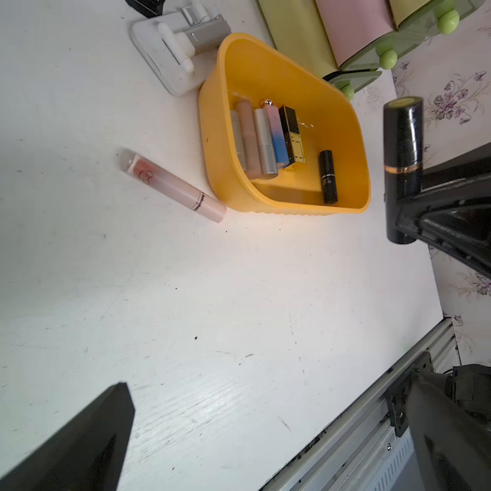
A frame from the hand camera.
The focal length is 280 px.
Would nudging the small black lipstick located at <328, 176> a little to the right in the camera's view make the gap between the small black lipstick located at <328, 176> and the gripper smaller or larger?
larger
Sweeping left in the camera image, does the gripper travel away from or toward the small black lipstick located at <328, 176>?
away from
